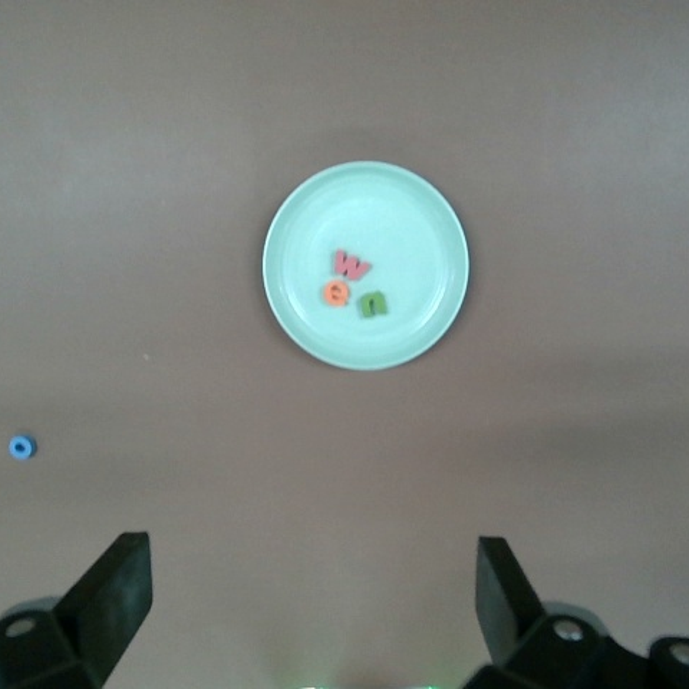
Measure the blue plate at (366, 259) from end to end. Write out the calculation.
True size ≈ 19.9 cm
Opposite edges: (292, 338), (438, 192)
Size in pixels = √((438 − 292)² + (338 − 192)²) = 206 px
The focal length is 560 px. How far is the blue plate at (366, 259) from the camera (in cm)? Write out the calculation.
Distance = focal length × true size / size in pixels = 560 × 19.9 / 206 = 54.1 cm
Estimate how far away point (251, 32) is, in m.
0.520
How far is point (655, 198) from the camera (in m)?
0.539
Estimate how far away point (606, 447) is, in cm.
58.7
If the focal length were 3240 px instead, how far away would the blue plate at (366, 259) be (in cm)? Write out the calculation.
Distance = focal length × true size / size in pixels = 3240 × 19.9 / 206 = 313.0 cm
